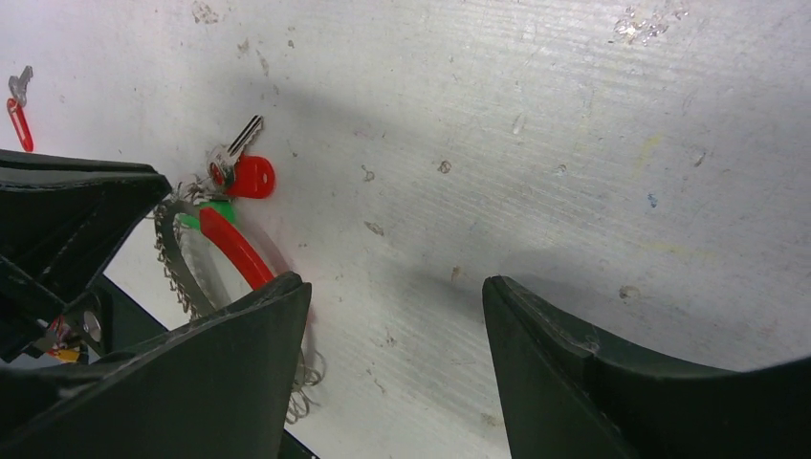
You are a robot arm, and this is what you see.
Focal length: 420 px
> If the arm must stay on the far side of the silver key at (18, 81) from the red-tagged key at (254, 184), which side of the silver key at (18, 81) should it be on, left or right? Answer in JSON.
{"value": "left"}
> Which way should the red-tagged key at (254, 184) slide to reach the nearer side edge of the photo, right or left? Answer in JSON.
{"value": "left"}
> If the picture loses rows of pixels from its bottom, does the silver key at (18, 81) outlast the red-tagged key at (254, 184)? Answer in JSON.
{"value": "yes"}
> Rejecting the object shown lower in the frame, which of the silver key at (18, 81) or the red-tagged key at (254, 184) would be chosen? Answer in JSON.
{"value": "the silver key"}
